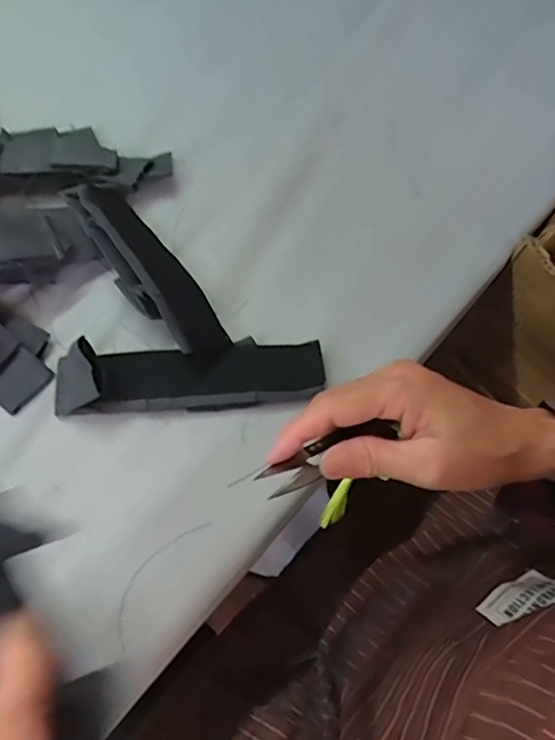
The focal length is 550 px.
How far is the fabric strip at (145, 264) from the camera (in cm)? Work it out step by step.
Opposite edges: (78, 186), (219, 354)
Real size ≈ 17.3 cm
Size in the image = √((219 - 78)² + (354 - 186)²) = 219 px
Distance from the camera = focal length × real size / size in the image = 550 × 17.3 / 219 = 43.4 cm
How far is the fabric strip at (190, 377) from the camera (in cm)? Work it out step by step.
Opposite edges: (55, 377), (325, 377)
Real size ≈ 19.7 cm
Size in the image = 325 - 55 = 270 px
Distance from the camera = focal length × real size / size in the image = 550 × 19.7 / 270 = 40.1 cm
